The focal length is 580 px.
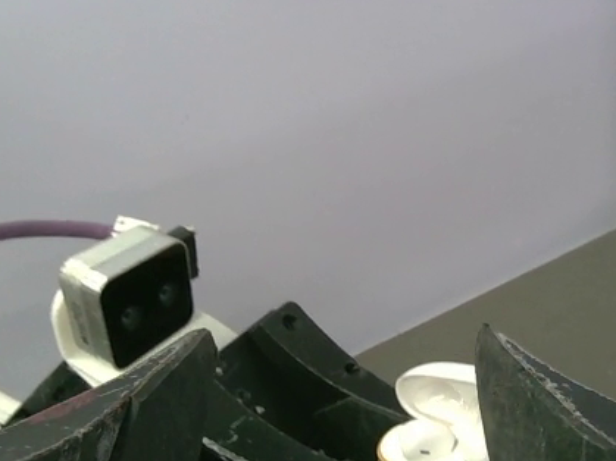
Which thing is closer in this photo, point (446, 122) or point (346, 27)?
point (346, 27)

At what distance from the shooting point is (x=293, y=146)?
646mm

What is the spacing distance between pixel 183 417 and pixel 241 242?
1.809 feet

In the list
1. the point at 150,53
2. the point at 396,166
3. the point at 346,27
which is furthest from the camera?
the point at 396,166

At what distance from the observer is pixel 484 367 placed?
132 mm

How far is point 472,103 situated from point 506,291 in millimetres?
245

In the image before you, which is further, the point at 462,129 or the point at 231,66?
the point at 462,129

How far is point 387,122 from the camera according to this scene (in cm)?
67.2

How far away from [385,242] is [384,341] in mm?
124

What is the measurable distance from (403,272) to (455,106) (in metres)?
0.220

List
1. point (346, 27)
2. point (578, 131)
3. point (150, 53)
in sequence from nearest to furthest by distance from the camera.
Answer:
point (150, 53)
point (346, 27)
point (578, 131)

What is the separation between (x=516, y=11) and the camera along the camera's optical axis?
2.213 feet

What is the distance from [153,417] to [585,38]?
0.778 m

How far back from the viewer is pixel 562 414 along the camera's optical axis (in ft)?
0.284

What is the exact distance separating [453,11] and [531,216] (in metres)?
0.306

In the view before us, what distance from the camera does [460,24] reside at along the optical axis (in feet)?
2.161

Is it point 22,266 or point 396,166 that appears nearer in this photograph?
point 22,266

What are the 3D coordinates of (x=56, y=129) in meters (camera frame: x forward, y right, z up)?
(0.568, -0.235, 0.094)

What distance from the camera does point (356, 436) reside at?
0.213 m

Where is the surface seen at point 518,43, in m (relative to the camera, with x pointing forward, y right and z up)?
(0.691, 0.255, 0.227)

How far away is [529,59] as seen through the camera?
2.306 feet

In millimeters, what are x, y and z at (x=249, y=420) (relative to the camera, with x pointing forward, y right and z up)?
(198, -20, -66)

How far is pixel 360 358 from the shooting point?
0.698 m
